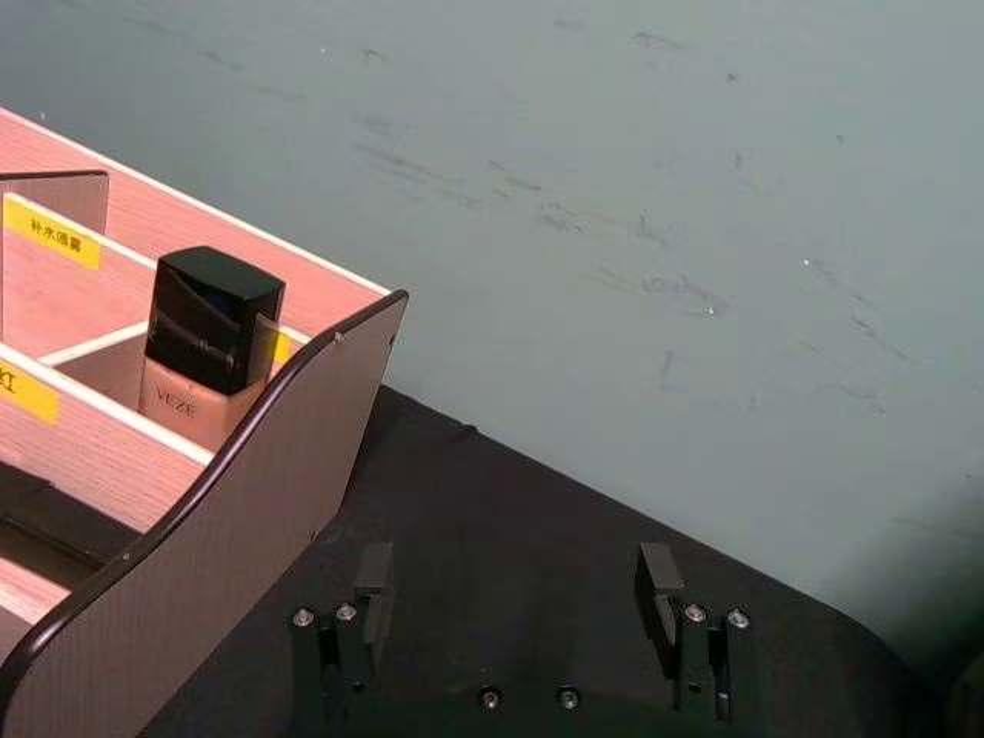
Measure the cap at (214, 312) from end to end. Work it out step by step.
True size: about 4.9 cm
Edge pixels: (202, 385), (224, 253)
Apparent size = sqrt((224 - 202)^2 + (385 - 253)^2) = 134 px
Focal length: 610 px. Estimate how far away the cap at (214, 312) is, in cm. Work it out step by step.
Distance from the camera = focal length * true size / apparent size = 610 * 4.9 / 134 = 22.3 cm
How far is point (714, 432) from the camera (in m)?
0.43
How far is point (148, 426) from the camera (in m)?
0.19
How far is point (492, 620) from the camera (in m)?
0.31
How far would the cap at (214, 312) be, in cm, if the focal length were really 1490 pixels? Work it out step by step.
Distance from the camera = focal length * true size / apparent size = 1490 * 4.9 / 134 = 54.5 cm
